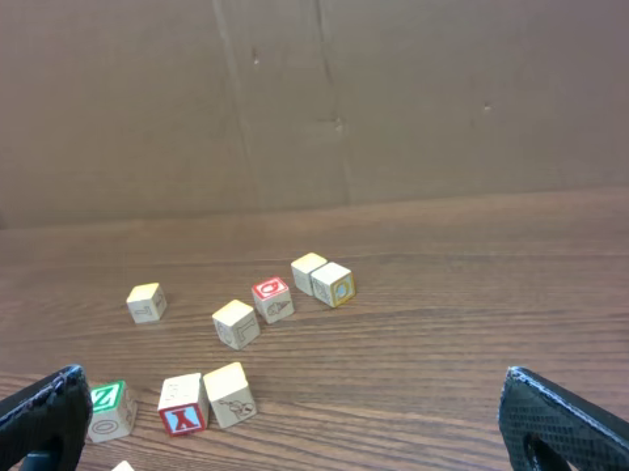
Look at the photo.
Prompt: If you stood behind the camera looking the way it points, which hand would be on the side of the picture cube at (114, 403): left or right?
Response: left

Prompt: Which of the picture cube at (114, 403) or the red-faced cube at (271, 293) would a right-to-left scan of the image pass over second?
Response: the picture cube

